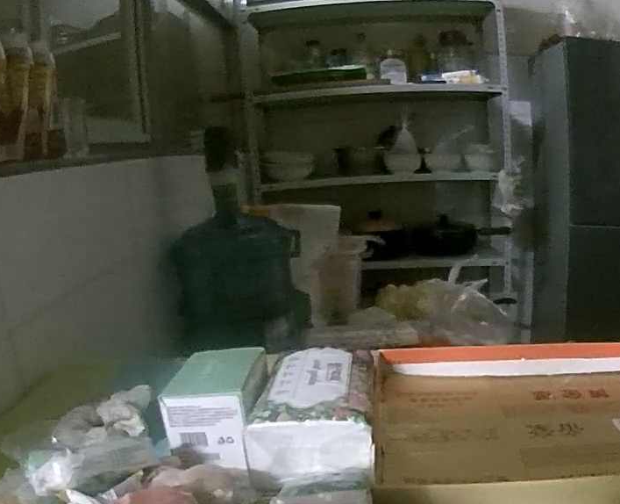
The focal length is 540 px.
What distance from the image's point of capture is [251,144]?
208.1 centimetres

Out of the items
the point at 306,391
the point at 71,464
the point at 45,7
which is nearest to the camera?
the point at 71,464

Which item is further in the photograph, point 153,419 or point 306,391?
point 153,419

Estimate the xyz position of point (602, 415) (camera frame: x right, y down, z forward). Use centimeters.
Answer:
(24.9, 12.7, 39.3)

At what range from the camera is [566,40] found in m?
1.714

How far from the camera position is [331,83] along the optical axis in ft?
6.763

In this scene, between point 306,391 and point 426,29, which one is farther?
point 426,29

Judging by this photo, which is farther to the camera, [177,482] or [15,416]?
[15,416]

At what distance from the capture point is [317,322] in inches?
59.32

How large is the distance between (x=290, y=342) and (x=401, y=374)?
691 mm

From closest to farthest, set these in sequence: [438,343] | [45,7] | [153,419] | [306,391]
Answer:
[306,391] → [153,419] → [45,7] → [438,343]

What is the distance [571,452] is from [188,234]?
96.7 centimetres

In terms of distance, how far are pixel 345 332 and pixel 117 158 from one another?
60.7 centimetres

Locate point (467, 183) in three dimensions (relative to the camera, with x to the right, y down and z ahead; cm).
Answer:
(67.5, -31.3, 227.7)

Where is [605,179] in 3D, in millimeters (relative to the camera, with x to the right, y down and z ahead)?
(1094, -323, 1815)

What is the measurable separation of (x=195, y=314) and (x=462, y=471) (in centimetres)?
91.6

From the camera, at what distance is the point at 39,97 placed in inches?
26.58

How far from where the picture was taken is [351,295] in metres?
1.638

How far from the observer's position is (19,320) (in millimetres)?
602

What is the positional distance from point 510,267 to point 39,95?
1.941 m

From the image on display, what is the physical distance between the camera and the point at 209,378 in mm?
392

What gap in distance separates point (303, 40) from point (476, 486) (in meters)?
2.318

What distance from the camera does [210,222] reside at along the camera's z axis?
118.3 centimetres
